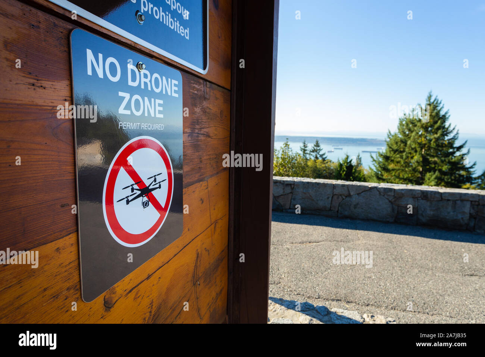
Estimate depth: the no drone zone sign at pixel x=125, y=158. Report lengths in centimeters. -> 60.6 cm
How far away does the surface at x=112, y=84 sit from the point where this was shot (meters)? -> 0.576 m
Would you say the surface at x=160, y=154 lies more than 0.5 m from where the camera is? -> Yes
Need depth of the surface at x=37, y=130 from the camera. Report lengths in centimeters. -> 47.8 cm
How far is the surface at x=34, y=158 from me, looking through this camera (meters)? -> 0.474 m
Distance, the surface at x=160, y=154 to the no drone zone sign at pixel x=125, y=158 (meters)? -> 0.099 m
